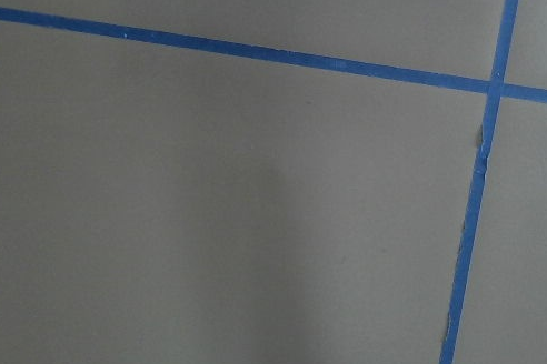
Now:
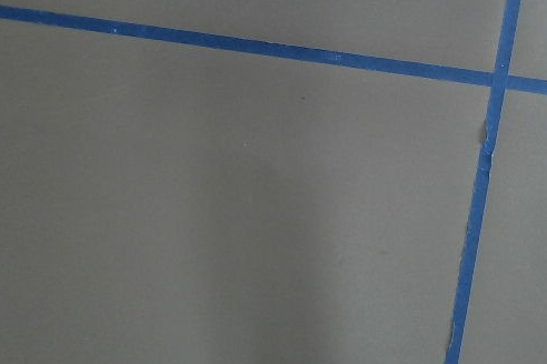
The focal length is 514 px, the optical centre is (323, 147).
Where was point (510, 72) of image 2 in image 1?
[506, 80]
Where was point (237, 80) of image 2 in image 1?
[244, 85]
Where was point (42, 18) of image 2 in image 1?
[53, 22]
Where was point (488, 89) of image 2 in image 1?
[484, 96]
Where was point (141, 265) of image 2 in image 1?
[150, 263]
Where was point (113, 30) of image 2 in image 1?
[124, 35]
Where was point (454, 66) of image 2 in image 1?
[452, 73]
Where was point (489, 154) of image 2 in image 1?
[485, 158]
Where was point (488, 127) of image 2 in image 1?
[484, 132]
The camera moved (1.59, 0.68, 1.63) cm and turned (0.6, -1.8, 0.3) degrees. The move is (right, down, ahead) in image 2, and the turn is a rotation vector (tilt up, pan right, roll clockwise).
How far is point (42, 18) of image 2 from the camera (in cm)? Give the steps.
Same point in image 1: (53, 22)
Lens distortion: small
With the camera's turn undone = (53, 22) rotated by (-0.6, 1.8, -0.3) degrees = (73, 31)
Parallax in x = 73 - 42 = 31 px
Pixels from centre = 73 - 323 = -250 px
Depth = (focal length × move right - pixels from centre × move ahead) / parallax = (514 × 1.59 - (-250) × 1.63) / 31 = (817.26 - (-407.5)) / 31 = 1224.76 / 31 = 39.5 cm
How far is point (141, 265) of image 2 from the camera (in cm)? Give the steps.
Same point in image 1: (150, 263)
Lens distortion: small
With the camera's turn undone = (150, 263) rotated by (-0.6, 1.8, -0.3) degrees = (168, 268)
Parallax in x = 168 - 141 = 27 px
Pixels from centre = 168 - 323 = -155 px
Depth = (focal length × move right - pixels from centre × move ahead) / parallax = (514 × 1.59 - (-155) × 1.63) / 27 = (817.26 - (-252.65)) / 27 = 1069.91 / 27 = 39.6 cm
